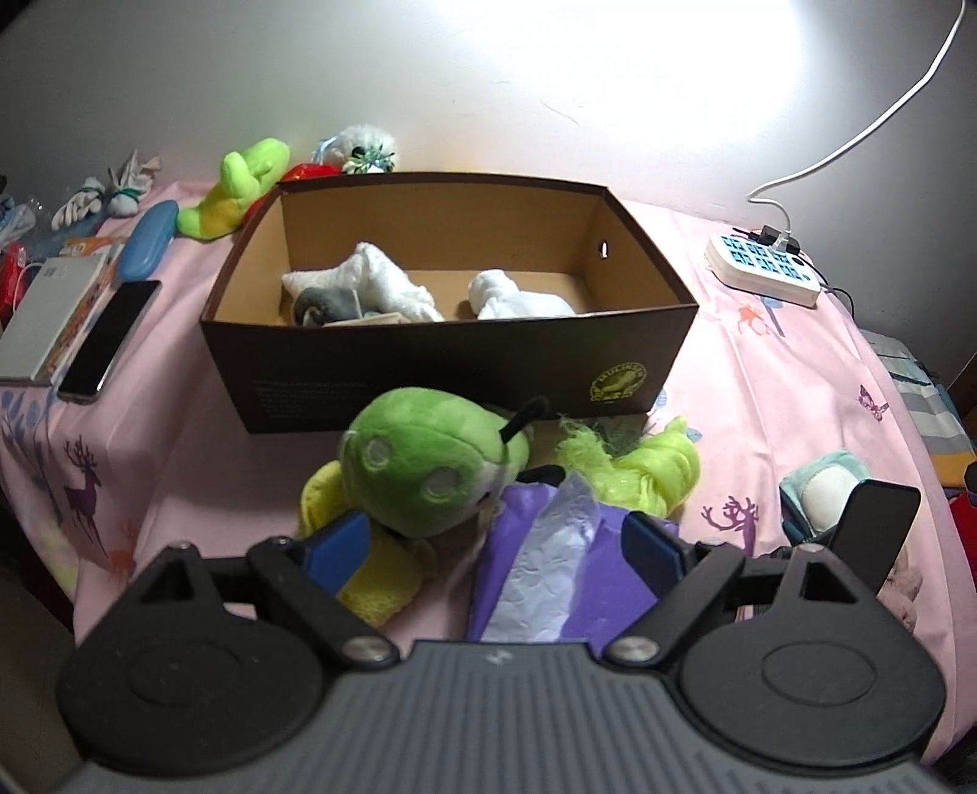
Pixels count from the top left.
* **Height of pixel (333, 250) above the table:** 3.4 cm
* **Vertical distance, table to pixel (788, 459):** 0.0 cm
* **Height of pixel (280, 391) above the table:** 5.4 cm
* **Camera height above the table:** 27.5 cm
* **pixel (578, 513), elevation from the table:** 7.5 cm
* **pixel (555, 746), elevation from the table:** 21.9 cm
